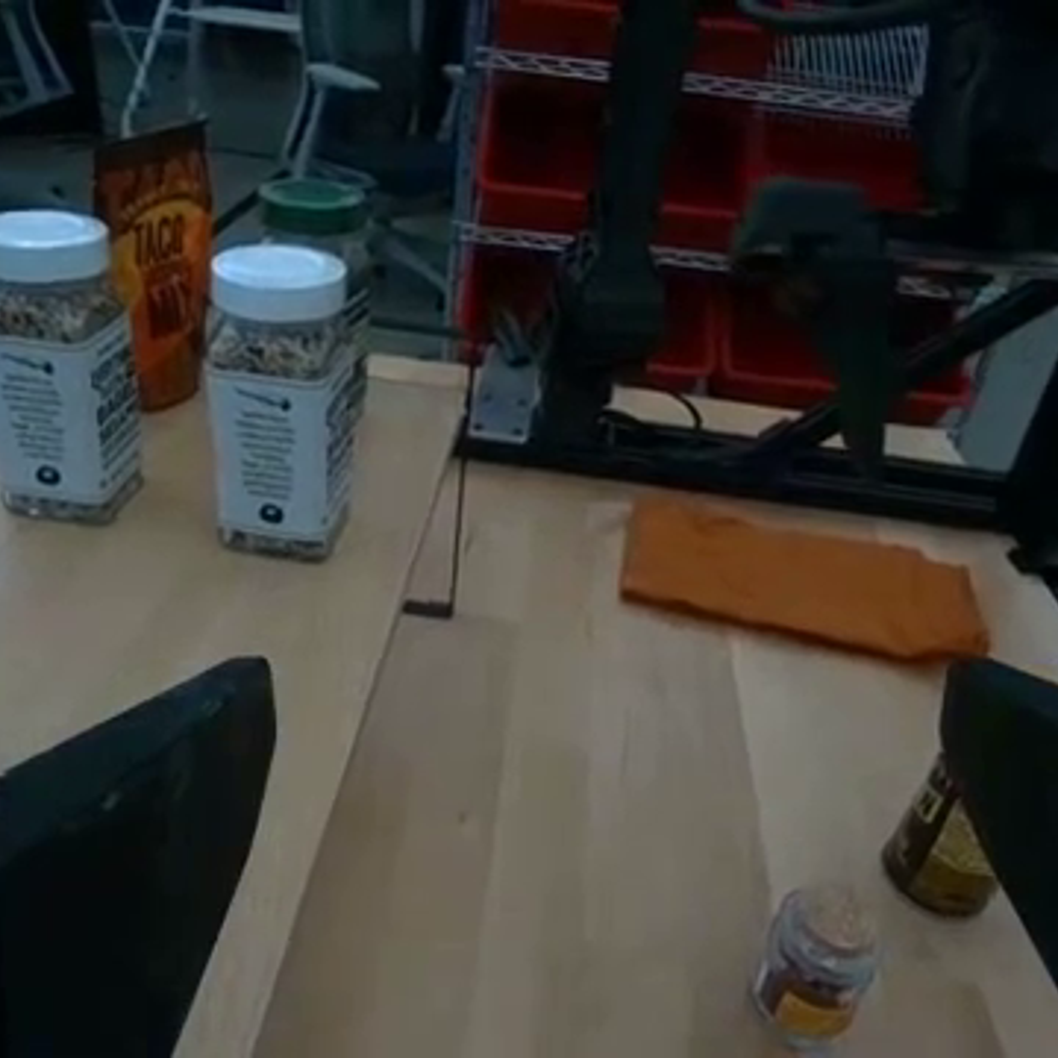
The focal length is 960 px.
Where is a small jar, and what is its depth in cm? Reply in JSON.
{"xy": [812, 980], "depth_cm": 35.7}
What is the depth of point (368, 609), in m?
0.339
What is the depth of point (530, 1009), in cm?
36.7
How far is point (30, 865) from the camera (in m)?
0.062
